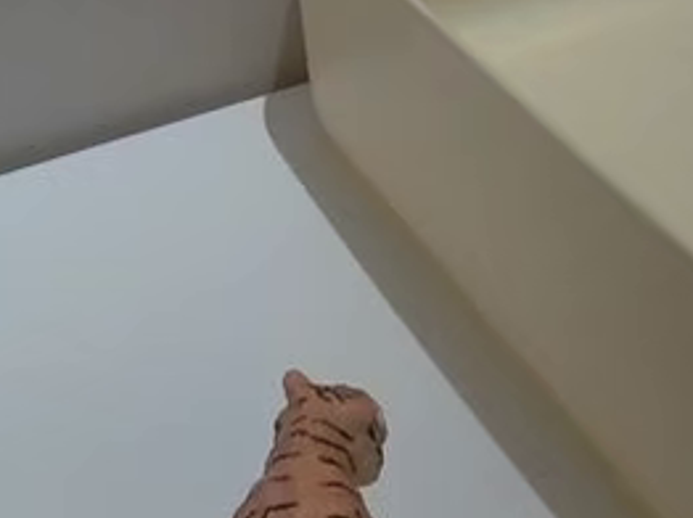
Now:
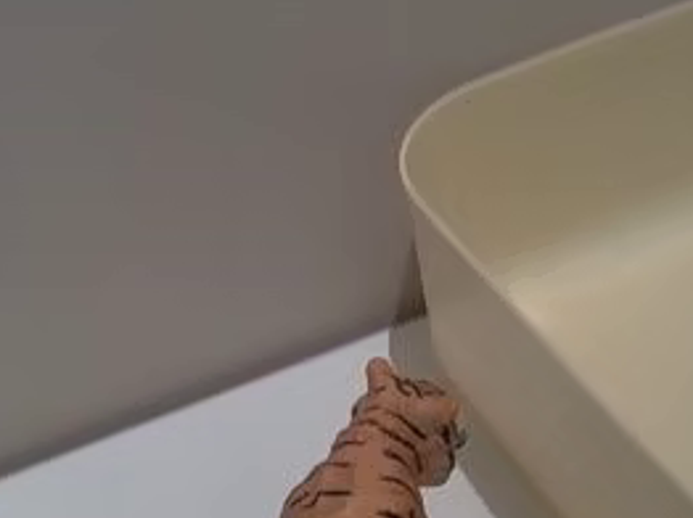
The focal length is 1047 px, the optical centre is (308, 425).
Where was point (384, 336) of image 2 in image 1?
[259, 104]
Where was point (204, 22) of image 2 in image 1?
out of view
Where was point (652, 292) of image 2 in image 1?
[555, 67]
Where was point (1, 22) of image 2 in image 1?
out of view
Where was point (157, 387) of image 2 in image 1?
out of view
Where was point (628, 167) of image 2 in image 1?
out of view
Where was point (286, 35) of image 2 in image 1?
out of view
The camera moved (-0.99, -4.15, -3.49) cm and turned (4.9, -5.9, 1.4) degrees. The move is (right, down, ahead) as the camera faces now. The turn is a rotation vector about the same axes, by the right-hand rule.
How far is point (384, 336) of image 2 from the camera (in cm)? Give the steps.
In image 1: (259, 104)
Lens distortion: small
Corrected for the turn = (259, 104) rotated by (-4.9, 5.9, -1.4) degrees = (360, 200)
Disparity in y = 200 − 336 = -136 px
Pixels from centre = 200 − 425 = -225 px
Depth = (focal length × move down − pixels from centre × move ahead) ÷ disparity = (1047 × (-4.15) − (-225) × (-3.49)) ÷ (-136) = (-4345.05 − 785.25) ÷ (-136) = -5130.3 ÷ (-136) = 37.7 cm
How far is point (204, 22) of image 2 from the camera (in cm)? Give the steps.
In image 1: out of view, so can't triangulate
Estimated depth ≈ 28.6 cm
